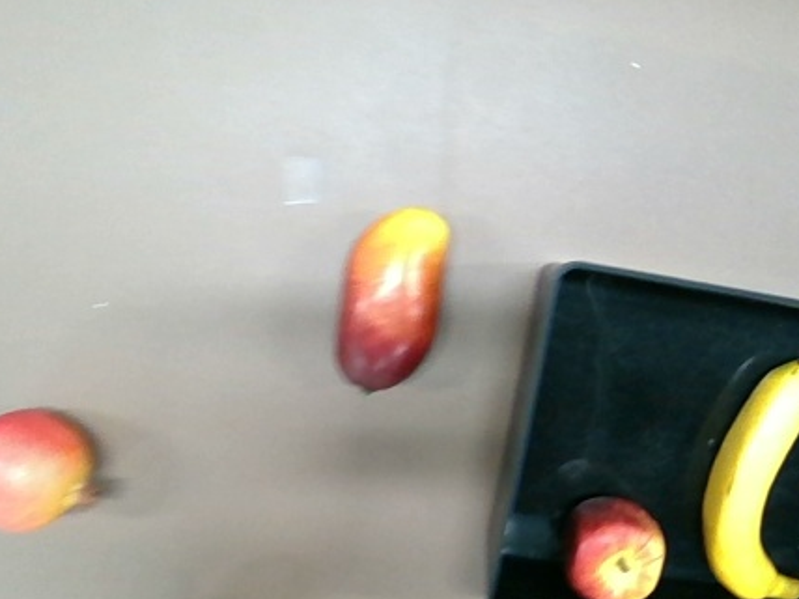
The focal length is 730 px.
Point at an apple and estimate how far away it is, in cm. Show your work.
Pixel: (615, 551)
Edges: (567, 550), (666, 556)
Size in pixels = √((666 − 567)² + (556 − 550)²) = 99 px
Actual size ≈ 6.8 cm
Depth = focal length × actual size ÷ size in pixels = 730 × 6.8 ÷ 99 = 50.1 cm
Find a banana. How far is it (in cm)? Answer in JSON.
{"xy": [760, 482], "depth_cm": 50.3}
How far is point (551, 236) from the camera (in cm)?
48.9
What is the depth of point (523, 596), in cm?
49.2
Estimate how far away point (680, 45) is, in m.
0.46
